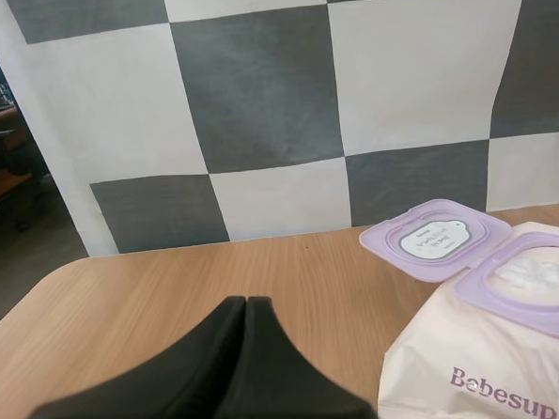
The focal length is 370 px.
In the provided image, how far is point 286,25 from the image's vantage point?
0.349m

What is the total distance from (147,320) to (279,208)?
189 mm

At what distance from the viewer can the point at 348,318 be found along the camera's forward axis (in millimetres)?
313

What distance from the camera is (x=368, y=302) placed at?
0.324m

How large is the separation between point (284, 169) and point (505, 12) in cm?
24.8

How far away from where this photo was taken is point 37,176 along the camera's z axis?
274.2 centimetres

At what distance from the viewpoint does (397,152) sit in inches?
15.97

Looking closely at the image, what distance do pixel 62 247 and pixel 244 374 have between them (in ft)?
8.497

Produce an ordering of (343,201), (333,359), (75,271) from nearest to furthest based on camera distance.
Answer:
(333,359) < (343,201) < (75,271)

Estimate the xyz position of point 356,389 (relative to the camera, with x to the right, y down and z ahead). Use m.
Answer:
(0.054, 0.126, 0.252)

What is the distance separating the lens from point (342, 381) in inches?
10.22

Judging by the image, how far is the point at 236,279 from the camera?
0.391 metres

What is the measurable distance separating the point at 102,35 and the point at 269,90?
0.568 ft

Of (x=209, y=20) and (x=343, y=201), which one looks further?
(x=343, y=201)

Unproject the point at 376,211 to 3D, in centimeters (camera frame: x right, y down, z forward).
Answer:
(11.5, 0.3, 43.3)

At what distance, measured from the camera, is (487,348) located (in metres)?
0.182

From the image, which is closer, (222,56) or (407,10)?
(407,10)

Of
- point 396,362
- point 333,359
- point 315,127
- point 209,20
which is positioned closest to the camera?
point 396,362

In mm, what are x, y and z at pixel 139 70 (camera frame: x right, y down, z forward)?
(-144, -143, 380)

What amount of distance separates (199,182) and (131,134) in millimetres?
92

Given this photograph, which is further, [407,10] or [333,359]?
[407,10]

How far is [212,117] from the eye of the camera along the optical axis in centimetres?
39.6

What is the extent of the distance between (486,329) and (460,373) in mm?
27
